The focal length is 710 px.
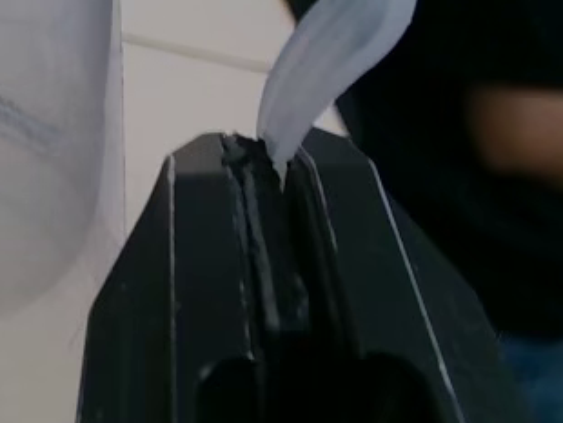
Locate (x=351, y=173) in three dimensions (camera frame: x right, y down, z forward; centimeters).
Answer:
(0.7, -0.4, 7.0)

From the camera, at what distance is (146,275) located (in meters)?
0.061

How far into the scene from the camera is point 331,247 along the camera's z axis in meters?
0.063

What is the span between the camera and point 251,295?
0.199 feet

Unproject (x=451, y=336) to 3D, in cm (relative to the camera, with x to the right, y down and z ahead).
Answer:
(1.3, 1.0, 5.9)

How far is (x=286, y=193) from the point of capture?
71 millimetres

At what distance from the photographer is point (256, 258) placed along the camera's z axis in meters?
0.064

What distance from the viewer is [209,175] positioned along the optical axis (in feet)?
0.228

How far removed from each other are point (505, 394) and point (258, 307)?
0.79 inches

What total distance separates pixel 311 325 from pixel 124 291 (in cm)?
1.6

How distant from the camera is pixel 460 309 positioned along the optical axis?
0.202 ft

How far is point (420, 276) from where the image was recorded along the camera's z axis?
0.063 metres

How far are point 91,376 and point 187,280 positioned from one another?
1.1cm

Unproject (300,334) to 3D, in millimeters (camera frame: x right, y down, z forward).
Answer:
(1, 10, 60)

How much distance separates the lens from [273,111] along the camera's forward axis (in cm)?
7.6
